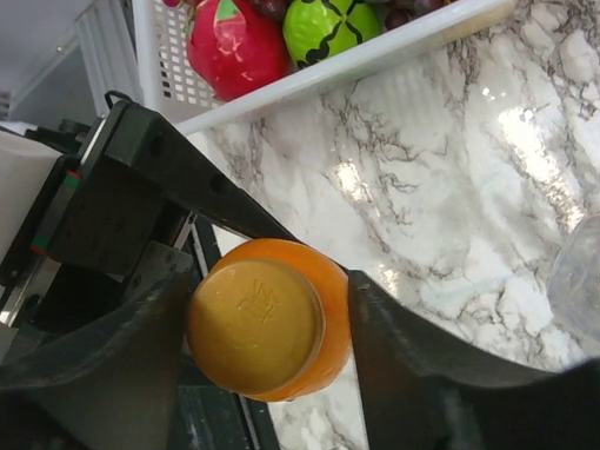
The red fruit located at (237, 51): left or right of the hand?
left
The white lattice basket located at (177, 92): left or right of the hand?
left
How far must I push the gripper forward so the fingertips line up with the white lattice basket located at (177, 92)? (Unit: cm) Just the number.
30.3
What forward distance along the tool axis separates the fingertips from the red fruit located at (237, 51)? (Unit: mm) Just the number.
285
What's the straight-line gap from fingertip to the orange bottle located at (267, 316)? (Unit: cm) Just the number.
2.4
